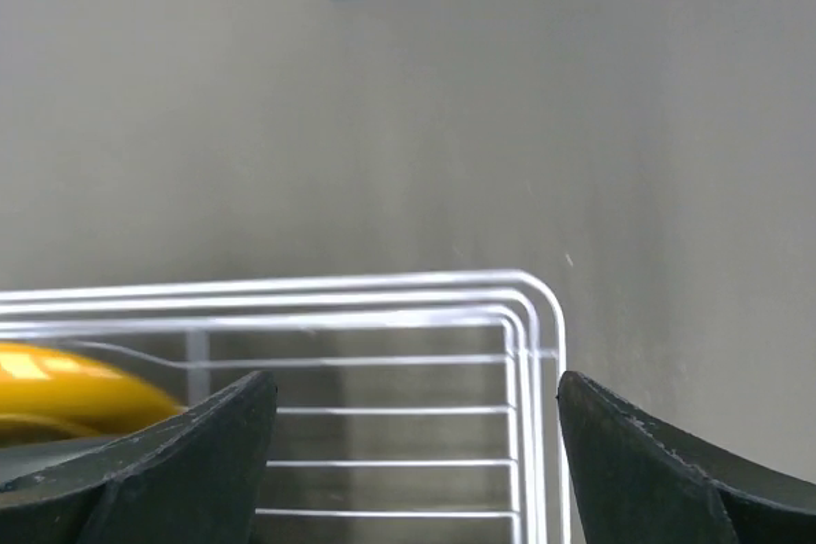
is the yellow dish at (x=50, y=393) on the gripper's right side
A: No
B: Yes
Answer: A
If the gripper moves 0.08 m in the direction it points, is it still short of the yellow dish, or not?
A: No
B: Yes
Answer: A
